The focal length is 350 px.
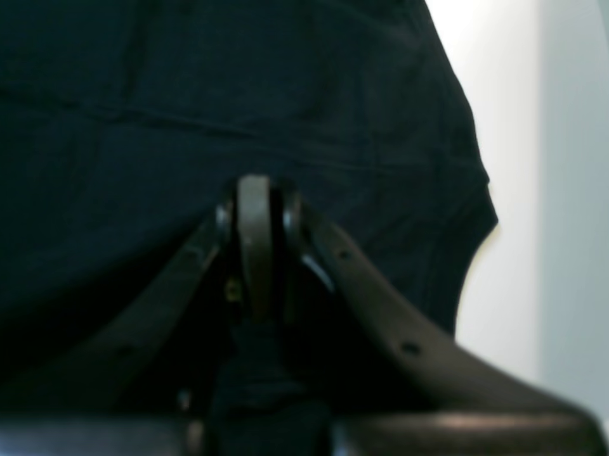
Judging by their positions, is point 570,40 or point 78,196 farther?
point 570,40

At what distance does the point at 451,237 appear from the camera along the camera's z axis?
0.730 ft

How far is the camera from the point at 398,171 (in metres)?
0.23

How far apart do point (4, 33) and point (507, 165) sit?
0.35m

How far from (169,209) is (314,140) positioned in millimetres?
102

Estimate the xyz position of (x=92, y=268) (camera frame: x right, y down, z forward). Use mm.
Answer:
(-118, 23, 183)

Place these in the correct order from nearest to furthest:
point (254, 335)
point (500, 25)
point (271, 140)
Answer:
point (254, 335)
point (271, 140)
point (500, 25)

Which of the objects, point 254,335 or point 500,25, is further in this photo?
point 500,25

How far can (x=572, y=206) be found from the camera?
0.24 meters

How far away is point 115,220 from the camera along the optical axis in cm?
19.3

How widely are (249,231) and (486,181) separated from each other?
0.648ft

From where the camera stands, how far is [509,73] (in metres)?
0.27

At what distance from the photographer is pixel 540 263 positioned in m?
0.23

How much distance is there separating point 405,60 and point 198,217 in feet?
0.62

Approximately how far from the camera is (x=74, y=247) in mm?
185

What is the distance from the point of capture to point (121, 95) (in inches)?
8.56

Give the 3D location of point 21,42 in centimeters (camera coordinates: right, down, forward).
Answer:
(-19.4, -12.7, 21.9)

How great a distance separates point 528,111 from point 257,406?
269 mm

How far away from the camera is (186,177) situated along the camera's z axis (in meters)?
0.21

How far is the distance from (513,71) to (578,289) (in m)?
0.16

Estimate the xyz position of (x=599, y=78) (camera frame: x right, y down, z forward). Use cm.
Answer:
(22.3, -11.4, 28.5)

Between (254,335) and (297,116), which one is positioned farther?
(297,116)

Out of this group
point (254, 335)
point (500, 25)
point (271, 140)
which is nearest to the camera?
point (254, 335)
